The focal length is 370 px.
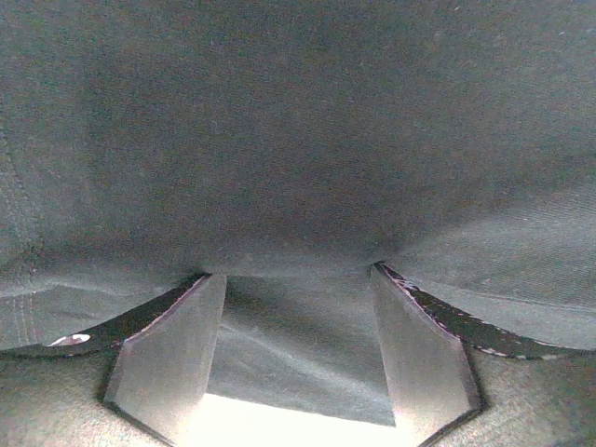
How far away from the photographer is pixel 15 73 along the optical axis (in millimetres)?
102

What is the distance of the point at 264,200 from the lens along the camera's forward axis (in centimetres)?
12.3

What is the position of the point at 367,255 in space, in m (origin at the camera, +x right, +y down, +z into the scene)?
(0.027, 0.008, 0.134)

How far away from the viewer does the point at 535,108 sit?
0.105m

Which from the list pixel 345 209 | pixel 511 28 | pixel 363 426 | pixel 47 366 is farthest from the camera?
pixel 363 426

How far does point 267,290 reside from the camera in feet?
0.509

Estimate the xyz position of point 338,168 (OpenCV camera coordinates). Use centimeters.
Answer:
(1.5, -2.1, 11.7)

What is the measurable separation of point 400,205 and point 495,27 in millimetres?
56

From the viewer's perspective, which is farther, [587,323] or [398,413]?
[587,323]

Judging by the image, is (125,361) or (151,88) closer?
(125,361)

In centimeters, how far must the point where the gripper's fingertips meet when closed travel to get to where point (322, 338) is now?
4.1

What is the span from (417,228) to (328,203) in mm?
33

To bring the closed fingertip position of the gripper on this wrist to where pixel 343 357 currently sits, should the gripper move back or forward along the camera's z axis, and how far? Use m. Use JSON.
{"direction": "forward", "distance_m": 0.027}

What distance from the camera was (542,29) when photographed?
0.093m

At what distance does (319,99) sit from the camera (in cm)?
10.7

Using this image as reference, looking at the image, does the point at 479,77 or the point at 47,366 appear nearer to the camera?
the point at 47,366

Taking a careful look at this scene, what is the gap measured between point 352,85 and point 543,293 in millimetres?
116

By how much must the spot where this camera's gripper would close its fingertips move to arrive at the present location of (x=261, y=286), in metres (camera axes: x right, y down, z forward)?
(-0.012, 0.005, 0.004)

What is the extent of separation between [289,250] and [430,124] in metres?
0.062

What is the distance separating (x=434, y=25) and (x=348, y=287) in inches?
3.89

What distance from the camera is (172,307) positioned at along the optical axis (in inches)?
3.84

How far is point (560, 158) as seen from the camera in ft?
0.363

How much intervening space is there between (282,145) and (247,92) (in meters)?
0.019

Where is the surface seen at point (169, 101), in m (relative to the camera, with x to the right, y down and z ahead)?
(-0.037, -0.039, 0.109)

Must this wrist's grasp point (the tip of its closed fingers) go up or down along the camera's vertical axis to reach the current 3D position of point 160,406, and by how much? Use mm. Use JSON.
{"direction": "down", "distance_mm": 23}

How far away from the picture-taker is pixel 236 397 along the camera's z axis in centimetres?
20.6

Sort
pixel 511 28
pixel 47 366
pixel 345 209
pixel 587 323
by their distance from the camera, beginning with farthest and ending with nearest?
pixel 587 323 → pixel 345 209 → pixel 511 28 → pixel 47 366
